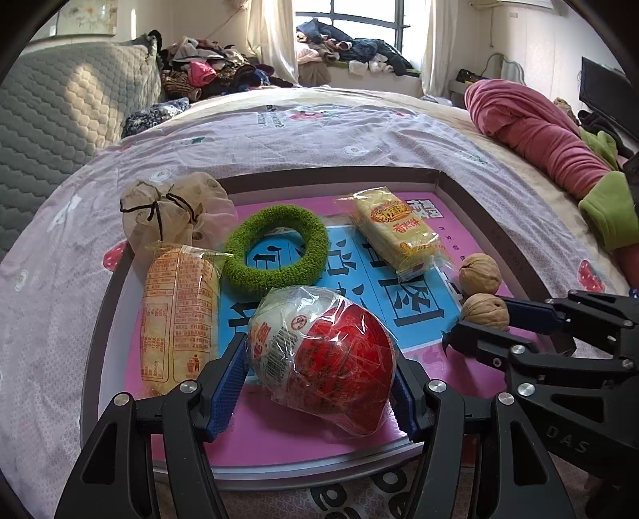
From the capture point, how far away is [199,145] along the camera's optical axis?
337 mm

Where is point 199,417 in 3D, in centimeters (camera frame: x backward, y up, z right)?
(-6.3, -4.6, -3.7)

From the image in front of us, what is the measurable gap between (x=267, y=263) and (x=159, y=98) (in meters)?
1.441

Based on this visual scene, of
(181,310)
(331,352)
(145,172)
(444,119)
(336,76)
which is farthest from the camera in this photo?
(336,76)

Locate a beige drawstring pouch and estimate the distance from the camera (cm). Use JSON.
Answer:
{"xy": [168, 211], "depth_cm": 14.0}

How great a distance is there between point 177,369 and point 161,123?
1.029m

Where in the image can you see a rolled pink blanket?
[539,128]

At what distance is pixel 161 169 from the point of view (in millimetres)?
283

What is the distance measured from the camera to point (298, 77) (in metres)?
1.751

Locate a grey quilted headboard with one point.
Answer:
(60, 103)

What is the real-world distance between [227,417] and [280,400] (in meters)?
0.022

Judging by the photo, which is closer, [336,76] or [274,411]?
[274,411]

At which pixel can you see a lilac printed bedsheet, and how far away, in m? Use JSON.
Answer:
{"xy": [320, 135], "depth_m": 0.344}

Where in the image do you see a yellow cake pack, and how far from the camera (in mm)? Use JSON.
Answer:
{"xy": [395, 231], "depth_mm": 164}

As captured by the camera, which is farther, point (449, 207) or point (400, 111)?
point (400, 111)

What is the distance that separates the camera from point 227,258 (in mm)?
151

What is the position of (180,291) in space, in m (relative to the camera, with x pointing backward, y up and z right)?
(-0.111, -0.009, -0.068)

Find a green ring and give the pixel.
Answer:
(276, 247)

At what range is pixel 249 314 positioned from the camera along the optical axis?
148 millimetres

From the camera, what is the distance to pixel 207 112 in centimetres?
68.5

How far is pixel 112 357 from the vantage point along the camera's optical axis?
0.350ft

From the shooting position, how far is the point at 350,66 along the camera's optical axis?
1.806 meters

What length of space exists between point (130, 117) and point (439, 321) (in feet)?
3.954
